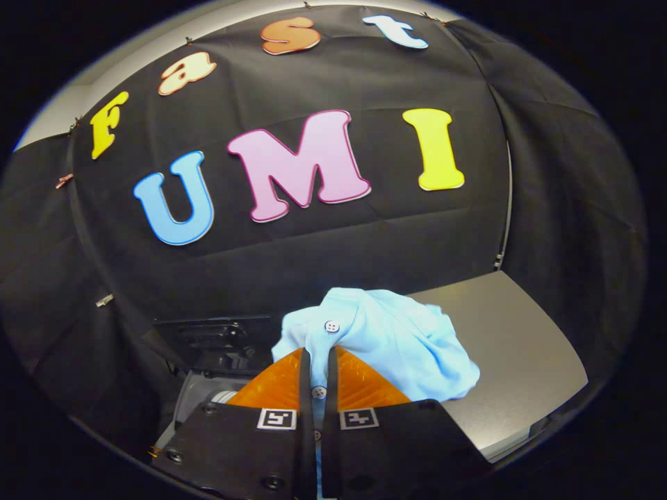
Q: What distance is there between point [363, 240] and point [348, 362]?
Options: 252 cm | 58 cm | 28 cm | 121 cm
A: 58 cm
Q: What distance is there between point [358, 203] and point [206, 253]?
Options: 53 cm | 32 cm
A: 53 cm
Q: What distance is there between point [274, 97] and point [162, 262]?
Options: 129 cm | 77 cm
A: 77 cm
